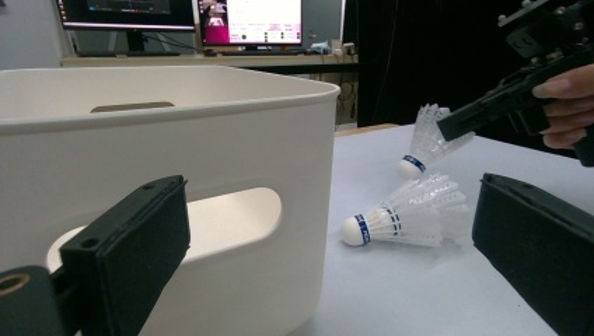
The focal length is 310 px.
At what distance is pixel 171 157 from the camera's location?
0.357 ft

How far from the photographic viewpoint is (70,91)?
0.29 meters

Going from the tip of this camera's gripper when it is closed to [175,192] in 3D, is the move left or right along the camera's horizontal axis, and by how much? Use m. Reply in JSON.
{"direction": "left", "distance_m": 0.043}

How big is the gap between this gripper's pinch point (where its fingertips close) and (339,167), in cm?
34.7

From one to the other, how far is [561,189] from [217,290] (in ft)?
1.46

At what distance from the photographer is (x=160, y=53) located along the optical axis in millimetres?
1525

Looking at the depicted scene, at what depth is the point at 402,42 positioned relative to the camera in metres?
1.43

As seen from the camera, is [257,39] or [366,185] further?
[257,39]

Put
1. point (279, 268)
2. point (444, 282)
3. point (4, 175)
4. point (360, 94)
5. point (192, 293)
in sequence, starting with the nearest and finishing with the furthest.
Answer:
point (4, 175) < point (192, 293) < point (279, 268) < point (444, 282) < point (360, 94)

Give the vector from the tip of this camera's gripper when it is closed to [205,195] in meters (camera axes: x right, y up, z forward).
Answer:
(-0.046, -0.003, 0.007)

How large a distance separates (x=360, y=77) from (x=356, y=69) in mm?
51

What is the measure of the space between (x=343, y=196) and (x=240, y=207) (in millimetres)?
127

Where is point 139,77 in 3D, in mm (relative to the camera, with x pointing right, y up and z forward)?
(-164, 94, 313)

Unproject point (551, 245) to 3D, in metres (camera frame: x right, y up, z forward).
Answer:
(0.055, -0.017, 0.066)

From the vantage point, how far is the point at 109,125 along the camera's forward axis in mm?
95

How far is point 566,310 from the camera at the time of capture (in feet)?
0.21

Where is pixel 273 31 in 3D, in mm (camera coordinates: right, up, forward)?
(-143, 826, 1833)

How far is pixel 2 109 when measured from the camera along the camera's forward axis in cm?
22.9

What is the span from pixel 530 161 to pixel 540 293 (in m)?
0.51

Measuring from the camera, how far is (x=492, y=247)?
0.09 m

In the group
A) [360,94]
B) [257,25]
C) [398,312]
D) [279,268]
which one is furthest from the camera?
[257,25]

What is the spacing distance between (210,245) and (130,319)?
20.6cm

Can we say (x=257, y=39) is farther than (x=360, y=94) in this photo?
Yes

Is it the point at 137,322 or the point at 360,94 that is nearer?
the point at 137,322

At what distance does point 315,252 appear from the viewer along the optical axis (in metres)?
0.17

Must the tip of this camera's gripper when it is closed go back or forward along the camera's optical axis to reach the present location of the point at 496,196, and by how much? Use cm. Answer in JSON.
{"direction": "back", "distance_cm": 3.2}

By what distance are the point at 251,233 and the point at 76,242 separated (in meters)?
0.23
